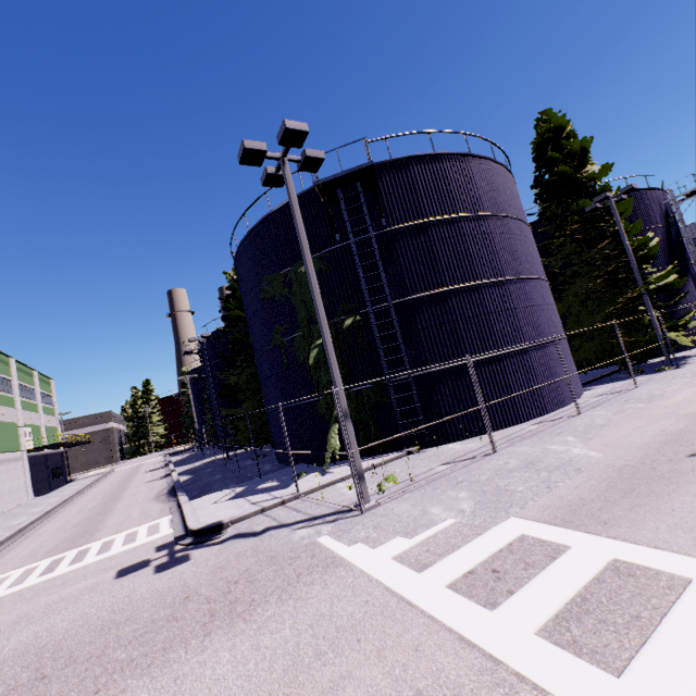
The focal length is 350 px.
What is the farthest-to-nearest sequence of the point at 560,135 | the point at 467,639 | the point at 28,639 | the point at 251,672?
the point at 560,135, the point at 28,639, the point at 251,672, the point at 467,639

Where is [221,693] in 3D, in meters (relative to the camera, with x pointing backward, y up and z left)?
(-4.12, -4.09, 1.50)

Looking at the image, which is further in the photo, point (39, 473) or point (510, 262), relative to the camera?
point (39, 473)

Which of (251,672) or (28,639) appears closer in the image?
(251,672)

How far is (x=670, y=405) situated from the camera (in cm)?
1180

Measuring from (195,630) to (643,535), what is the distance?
700 cm

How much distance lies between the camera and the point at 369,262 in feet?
47.4

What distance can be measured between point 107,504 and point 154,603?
18437 mm

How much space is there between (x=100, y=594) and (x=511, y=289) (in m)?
17.0

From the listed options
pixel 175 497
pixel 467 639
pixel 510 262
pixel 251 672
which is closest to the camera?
pixel 467 639

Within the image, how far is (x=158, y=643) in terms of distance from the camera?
5441 millimetres

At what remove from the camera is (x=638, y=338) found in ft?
61.1

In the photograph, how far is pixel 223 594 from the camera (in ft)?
21.2

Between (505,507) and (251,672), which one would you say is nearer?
(251,672)

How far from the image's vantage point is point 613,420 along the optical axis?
1167cm

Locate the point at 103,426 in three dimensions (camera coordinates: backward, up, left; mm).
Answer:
(-72500, -16426, 50863)

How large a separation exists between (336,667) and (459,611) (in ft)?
5.44

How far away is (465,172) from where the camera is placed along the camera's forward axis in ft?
52.0

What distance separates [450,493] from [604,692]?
535cm

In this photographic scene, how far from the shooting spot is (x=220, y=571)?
750 centimetres

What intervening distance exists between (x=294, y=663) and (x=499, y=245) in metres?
16.1

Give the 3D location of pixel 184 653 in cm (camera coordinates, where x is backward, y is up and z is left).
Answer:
(-504, -442, 237)

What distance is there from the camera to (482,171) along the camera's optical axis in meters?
16.4
